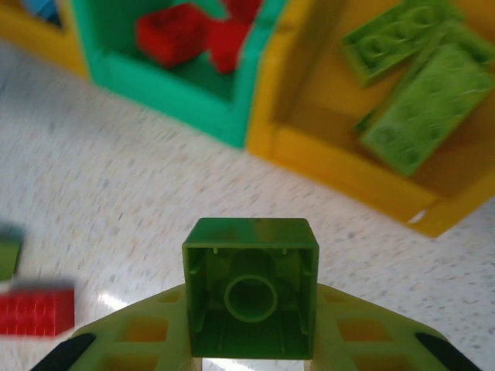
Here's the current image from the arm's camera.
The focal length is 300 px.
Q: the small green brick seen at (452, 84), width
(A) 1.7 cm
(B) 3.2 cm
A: B
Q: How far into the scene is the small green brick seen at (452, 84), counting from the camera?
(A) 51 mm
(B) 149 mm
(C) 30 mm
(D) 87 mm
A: B
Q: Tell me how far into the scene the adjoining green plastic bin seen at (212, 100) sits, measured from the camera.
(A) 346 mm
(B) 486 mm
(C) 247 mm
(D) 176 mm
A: D
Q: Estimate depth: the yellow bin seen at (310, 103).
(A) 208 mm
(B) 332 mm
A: A
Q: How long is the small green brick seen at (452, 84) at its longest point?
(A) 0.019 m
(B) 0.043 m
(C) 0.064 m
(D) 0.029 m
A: C
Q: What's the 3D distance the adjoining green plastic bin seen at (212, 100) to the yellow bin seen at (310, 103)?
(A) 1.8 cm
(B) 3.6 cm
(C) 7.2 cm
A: C
